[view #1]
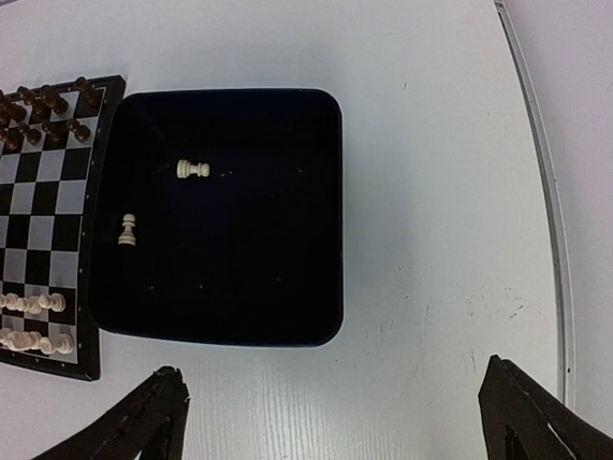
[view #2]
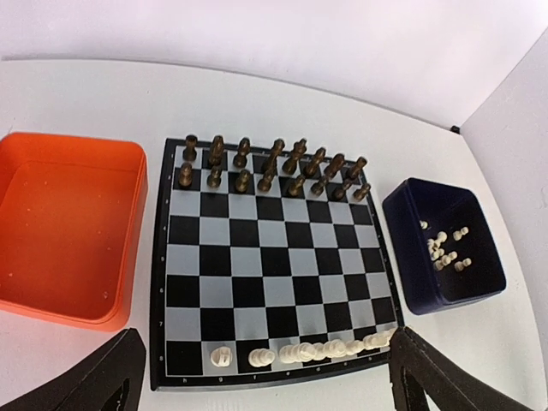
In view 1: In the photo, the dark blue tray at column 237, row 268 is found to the left of the gripper.
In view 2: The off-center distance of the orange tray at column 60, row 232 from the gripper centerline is 0.220 metres to the left.
